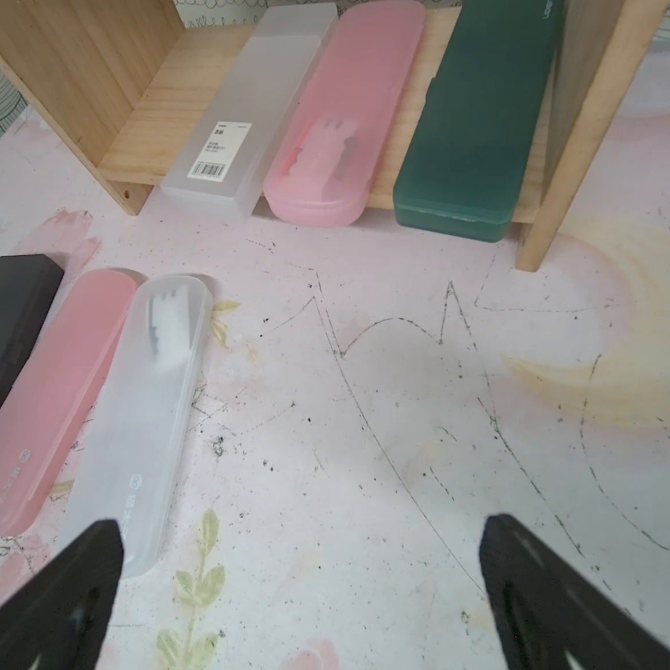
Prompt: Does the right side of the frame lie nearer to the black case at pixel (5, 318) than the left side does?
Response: No.

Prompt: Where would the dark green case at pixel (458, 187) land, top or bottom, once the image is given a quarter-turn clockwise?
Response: Bottom.

